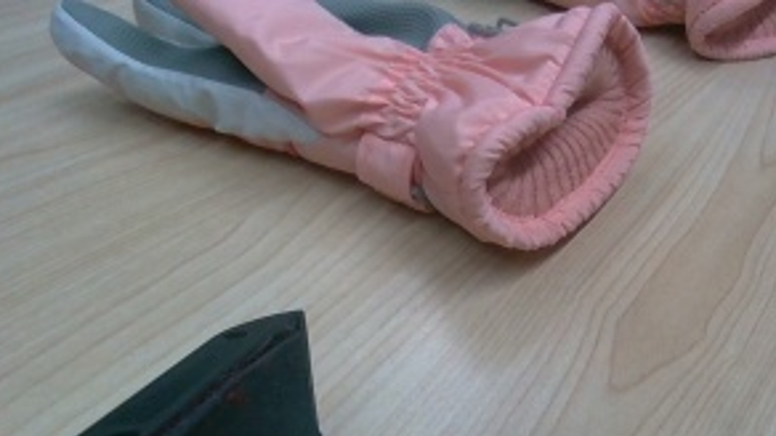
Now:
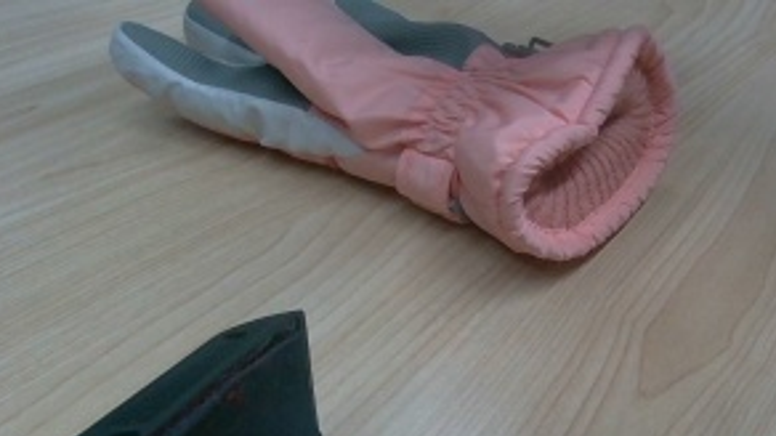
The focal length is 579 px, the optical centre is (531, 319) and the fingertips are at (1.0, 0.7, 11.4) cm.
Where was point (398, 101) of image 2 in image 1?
[356, 83]
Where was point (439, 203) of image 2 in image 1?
[401, 190]
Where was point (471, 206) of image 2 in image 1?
[434, 193]
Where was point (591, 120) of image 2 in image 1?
[558, 102]
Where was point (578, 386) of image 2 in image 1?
[546, 381]
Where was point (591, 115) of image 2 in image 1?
[558, 97]
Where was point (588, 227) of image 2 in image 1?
[558, 215]
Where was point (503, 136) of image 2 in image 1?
[465, 119]
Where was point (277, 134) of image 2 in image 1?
[232, 119]
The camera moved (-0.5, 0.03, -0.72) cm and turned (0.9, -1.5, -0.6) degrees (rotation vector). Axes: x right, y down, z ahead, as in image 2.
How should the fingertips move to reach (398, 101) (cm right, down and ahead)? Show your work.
Same point in image 1: (356, 83)
Lens distortion: small
With the camera's turn undone = (356, 83) rotated by (-0.9, 1.5, 0.6) degrees = (376, 94)
Shift in x = 376 − 398 = -22 px
Pixels from centre = 376 − 531 = -155 px
Depth = (focal length × move right − pixels from centre × move ahead) / shift = (579 × (-0.5) − (-155) × (-0.72)) / (-22) = (-289.5 − 111.6) / (-22) = -401.1 / (-22) = 18.2 cm
Right of the camera = (x − centre x) × depth / focal length = (398 − 531) × 18.2 / 579 = -4.2 cm
Down from the camera = (y − centre y) × depth / focal length = (101 − 319) × 18.2 / 579 = -6.9 cm
From the fingertips = (right, down, depth) − fingertips = (-4.2, -6.9, 18.2) − (1.0, 0.7, 11.4) = (-5.2, -7.6, 6.8) cm
Between the fingers? no
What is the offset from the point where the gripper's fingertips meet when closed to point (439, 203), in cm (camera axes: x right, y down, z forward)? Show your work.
Same point in image 1: (401, 190)
Lens distortion: small
With the camera's turn undone = (401, 190) rotated by (-0.9, 1.5, 0.6) degrees = (419, 199)
Shift in x = 419 − 439 = -20 px
Pixels from centre = 419 − 531 = -112 px
Depth = (focal length × move right − pixels from centre × move ahead) / shift = (579 × (-0.5) − (-112) × (-0.72)) / (-20) = (-289.5 − 80.64) / (-20) = -370.14 / (-20) = 18.5 cm
Right of the camera = (x − centre x) × depth / focal length = (439 − 531) × 18.5 / 579 = -2.9 cm
Down from the camera = (y − centre y) × depth / focal length = (203 − 319) × 18.5 / 579 = -3.7 cm
From the fingertips = (right, down, depth) − fingertips = (-2.9, -3.7, 18.5) − (1.0, 0.7, 11.4) = (-3.9, -4.4, 7.1) cm
Between the fingers? no
